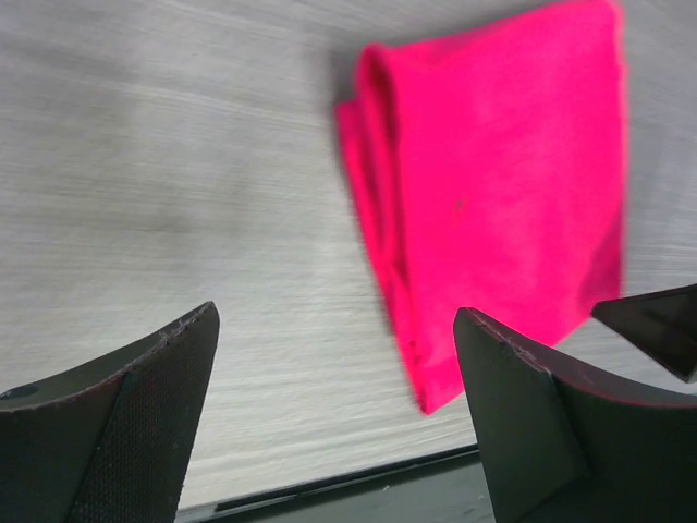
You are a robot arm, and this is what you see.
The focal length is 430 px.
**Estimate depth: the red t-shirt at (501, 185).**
About 10.6in

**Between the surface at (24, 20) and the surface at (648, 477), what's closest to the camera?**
The surface at (648, 477)

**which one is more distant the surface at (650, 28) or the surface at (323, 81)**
The surface at (650, 28)

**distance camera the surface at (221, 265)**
About 8.6in

